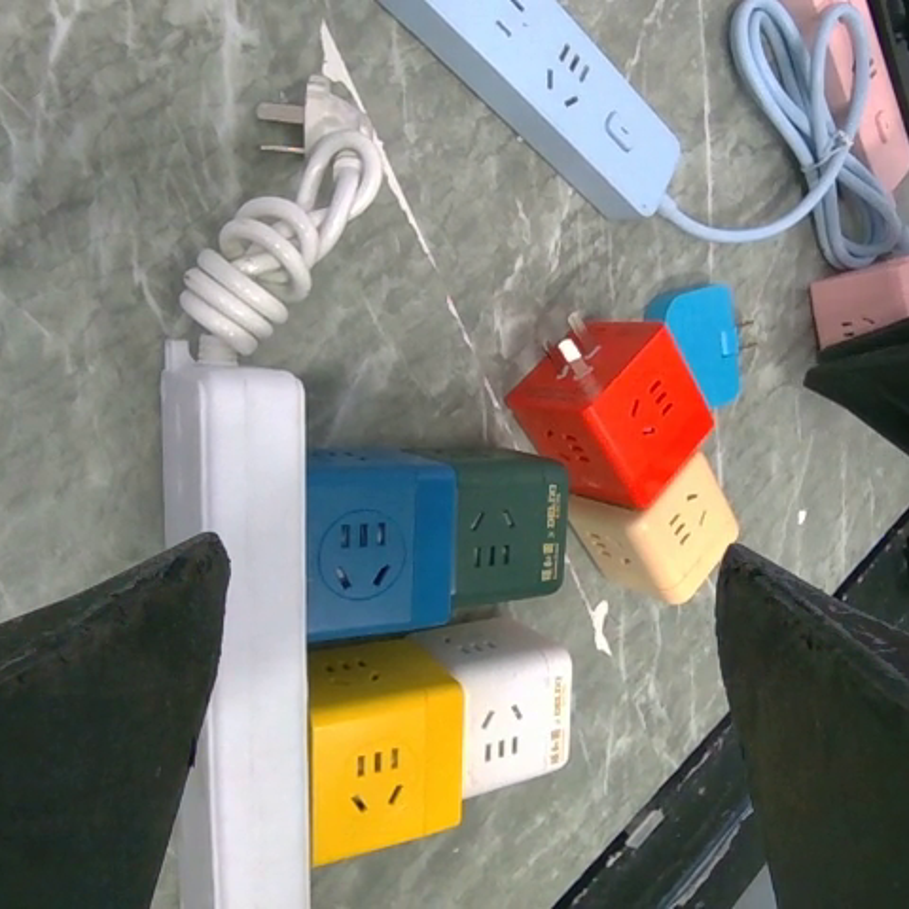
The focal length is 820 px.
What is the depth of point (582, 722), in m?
0.439
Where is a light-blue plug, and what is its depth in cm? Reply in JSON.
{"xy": [694, 311], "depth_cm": 42.4}
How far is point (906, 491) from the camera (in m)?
0.603
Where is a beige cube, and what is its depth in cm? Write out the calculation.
Pixel: (656, 548)
Opposite edges: (595, 560), (733, 513)
Size in the image = sqrt((733 - 595)^2 + (560 - 513)^2) = 146 px
Physical size ≈ 7.1 cm
Distance from the camera = focal length * physical size / size in the image = 820 * 7.1 / 146 = 39.9 cm
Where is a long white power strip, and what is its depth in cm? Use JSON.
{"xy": [231, 406], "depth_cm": 22.9}
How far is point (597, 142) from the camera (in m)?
0.358
